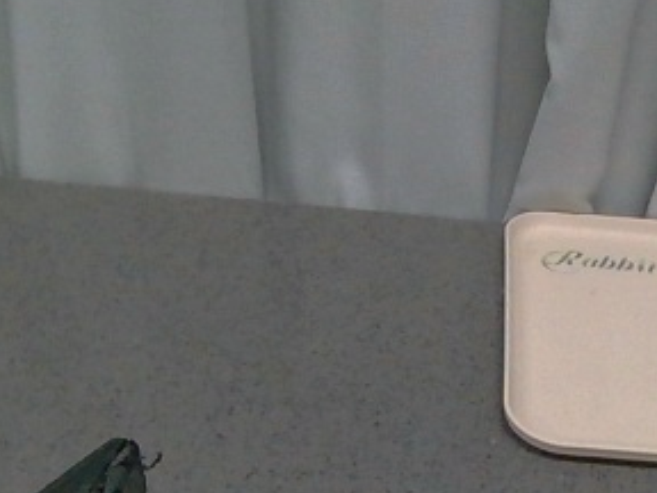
point x=14, y=313 vs point x=354, y=156, which is further away
=> I'd go with point x=354, y=156.
Estimate how far point x=509, y=92 lies from point x=14, y=313 in the physical scene.
=> They're about 37.2 cm apart.
What's the 3D distance point x=368, y=215 to point x=354, y=156?
=> Approximately 4.9 cm.
From this vantage point, how far off is point x=363, y=487?
=> It's roughly 46.5 cm from the lens.
How far off is point x=368, y=215 from whoever took this picture?
=> Its depth is about 72.8 cm.
